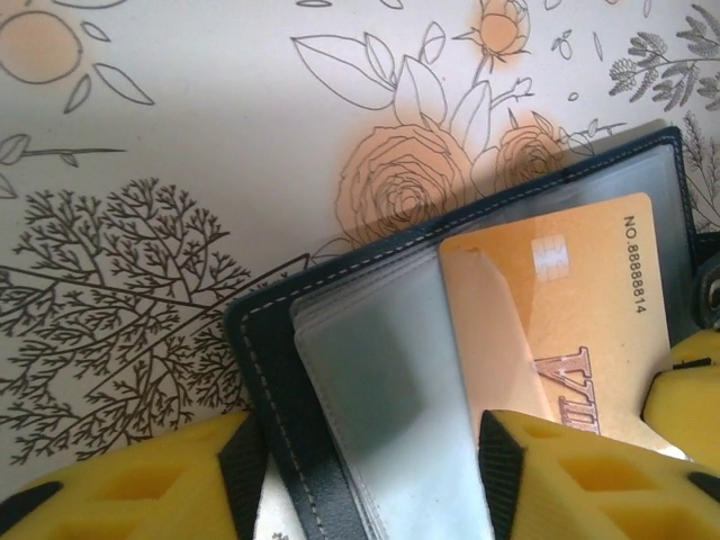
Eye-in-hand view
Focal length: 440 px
Input: Which side of the frame, right or left, would you cut away to lose the leaf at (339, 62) while keeping the orange credit card at (558, 289)?
Output: left
Input: To line the leaf up horizontally with the orange credit card at (558, 289) in the image, which way should it slide, right or left?
Output: right
